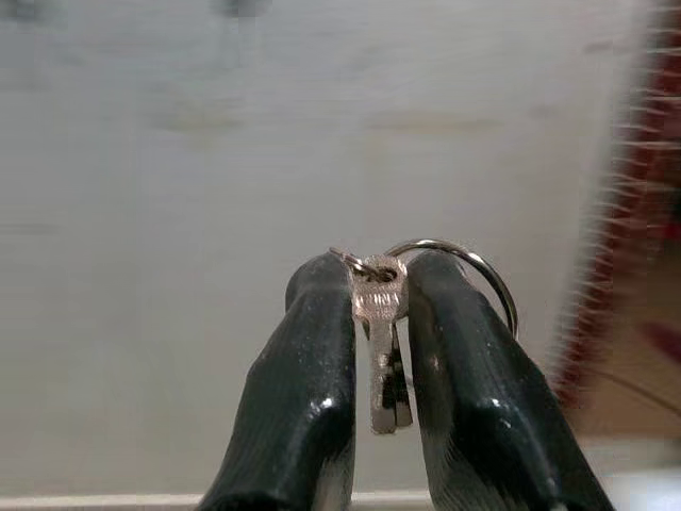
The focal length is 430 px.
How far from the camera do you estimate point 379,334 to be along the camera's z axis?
0.093 meters

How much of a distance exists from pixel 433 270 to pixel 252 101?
1.591ft

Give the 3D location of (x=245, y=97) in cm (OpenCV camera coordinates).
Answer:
(-11.0, -18.6, 51.7)

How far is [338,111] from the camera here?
52.9 centimetres

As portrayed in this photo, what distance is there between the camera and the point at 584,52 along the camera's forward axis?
19.69 inches

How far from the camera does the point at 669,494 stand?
911 millimetres

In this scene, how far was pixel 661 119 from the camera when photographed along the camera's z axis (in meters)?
0.507

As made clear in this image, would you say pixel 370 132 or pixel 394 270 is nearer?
pixel 394 270

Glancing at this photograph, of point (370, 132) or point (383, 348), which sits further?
point (370, 132)

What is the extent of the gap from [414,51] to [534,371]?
50.7cm

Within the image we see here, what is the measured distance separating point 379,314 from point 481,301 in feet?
0.084

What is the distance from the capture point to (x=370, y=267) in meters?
0.101

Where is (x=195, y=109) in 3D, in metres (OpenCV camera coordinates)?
(-0.172, -0.174, 0.523)

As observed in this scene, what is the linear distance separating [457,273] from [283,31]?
0.478 metres

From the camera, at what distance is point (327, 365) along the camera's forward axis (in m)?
0.061

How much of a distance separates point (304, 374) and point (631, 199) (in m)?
0.636

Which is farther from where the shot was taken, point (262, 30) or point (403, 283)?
point (262, 30)

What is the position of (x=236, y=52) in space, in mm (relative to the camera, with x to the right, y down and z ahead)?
(-115, -229, 493)

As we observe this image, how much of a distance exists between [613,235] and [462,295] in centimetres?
61.8

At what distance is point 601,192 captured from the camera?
22.51 inches

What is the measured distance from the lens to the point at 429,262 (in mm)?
94
